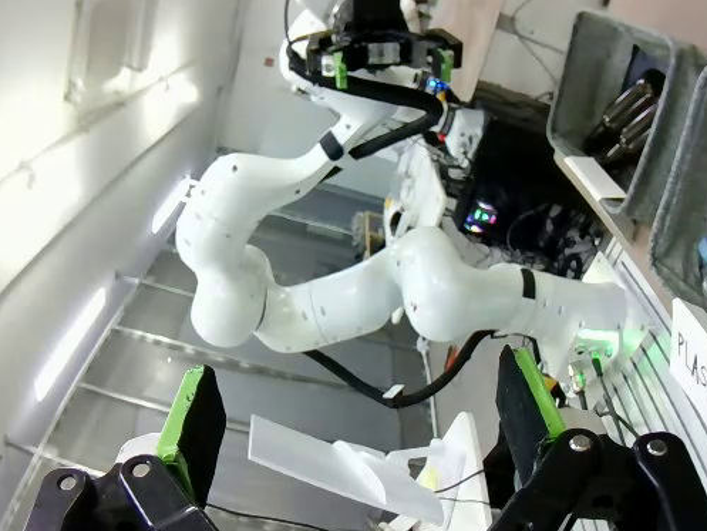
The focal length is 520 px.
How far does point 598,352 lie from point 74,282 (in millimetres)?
2935

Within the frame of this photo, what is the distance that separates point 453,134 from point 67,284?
7.686 ft

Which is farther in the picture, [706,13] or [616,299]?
[616,299]

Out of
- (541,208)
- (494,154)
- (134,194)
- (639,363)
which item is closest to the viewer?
(639,363)

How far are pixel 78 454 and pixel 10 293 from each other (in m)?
0.954

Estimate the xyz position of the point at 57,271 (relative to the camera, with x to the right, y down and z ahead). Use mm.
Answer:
(-1682, 44, 2620)

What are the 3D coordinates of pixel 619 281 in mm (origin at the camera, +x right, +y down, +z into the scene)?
(464, 30, 824)

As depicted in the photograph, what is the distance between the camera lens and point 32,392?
2477mm

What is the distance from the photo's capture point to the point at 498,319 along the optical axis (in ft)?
2.595

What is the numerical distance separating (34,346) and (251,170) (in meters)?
2.497

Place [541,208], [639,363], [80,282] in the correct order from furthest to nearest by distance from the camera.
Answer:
1. [80,282]
2. [541,208]
3. [639,363]

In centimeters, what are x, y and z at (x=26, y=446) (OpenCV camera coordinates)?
(-173.4, 98.3, 226.0)

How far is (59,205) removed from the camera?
8.141 feet

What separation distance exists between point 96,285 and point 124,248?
1.426 feet

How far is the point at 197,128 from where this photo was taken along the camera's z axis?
4.669 m

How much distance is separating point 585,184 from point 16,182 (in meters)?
2.370

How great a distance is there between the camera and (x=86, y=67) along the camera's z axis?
240.2cm

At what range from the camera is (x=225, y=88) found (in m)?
5.374

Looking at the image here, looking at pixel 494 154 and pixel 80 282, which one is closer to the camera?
pixel 494 154

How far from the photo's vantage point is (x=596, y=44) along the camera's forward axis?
0.671 meters

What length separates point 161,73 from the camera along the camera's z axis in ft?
11.127

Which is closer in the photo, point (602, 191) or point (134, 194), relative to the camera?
point (602, 191)

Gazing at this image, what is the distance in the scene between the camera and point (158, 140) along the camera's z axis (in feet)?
12.178
